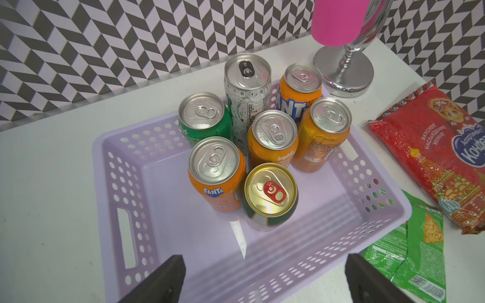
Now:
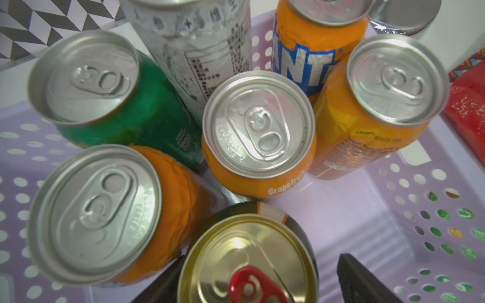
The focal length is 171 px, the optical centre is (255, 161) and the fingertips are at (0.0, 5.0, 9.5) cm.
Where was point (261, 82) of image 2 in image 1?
[275, 114]
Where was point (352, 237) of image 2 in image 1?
[323, 207]
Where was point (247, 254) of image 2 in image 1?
[270, 177]
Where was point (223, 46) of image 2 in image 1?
[261, 101]
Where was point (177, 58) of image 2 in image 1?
[243, 104]
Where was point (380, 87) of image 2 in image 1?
[324, 118]
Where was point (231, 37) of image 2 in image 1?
[264, 97]
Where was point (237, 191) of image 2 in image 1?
[264, 159]
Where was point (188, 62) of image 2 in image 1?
[247, 106]
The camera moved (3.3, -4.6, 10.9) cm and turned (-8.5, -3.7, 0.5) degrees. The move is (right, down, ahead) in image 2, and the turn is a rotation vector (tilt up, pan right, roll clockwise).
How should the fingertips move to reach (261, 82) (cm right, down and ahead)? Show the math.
In image 1: (275, 114)
Lens distortion: small
Without the rotation = (275, 114) rotated by (8.5, 3.7, -0.5) degrees = (287, 84)
Parallax in x = 287 − 261 = 26 px
Pixels from centre = 287 − 255 = 32 px
Depth = (focal length × move right − pixels from centre × move ahead) ÷ parallax = (171 × 3.3 − 32 × 10.9) ÷ 26 = (564.3 − 348.8) ÷ 26 = 215.5 ÷ 26 = 8.3 cm
Right of the camera ≈ 0.3 cm
Down from the camera ≈ -3.6 cm
From the fingertips = (right, down, depth) − fingertips = (0.3, -3.6, 8.3) − (0.0, 5.0, 9.5) = (0.3, -8.6, -1.2) cm
If I closed now, would that point be between the fingertips? no
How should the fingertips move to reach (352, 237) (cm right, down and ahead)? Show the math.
In image 1: (323, 207)
Lens distortion: small
Without the rotation = (323, 207) rotated by (8.5, 3.7, -0.5) degrees = (334, 181)
Parallax in y = 181 − 237 = -56 px
Pixels from centre = 181 − 161 = 20 px
Depth = (focal length × move down − pixels from centre × move ahead) ÷ parallax = (171 × (-4.6) − 20 × 10.9) ÷ (-56) = (-786.6 − 218) ÷ (-56) = -1004.6 ÷ (-56) = 17.9 cm
Right of the camera ≈ 10.0 cm
Down from the camera ≈ 7.4 cm
From the fingertips = (right, down, depth) − fingertips = (10.0, 7.4, 17.9) − (0.0, 5.0, 9.5) = (10.0, 2.4, 8.4) cm
If I closed now, would that point be between the fingertips? no
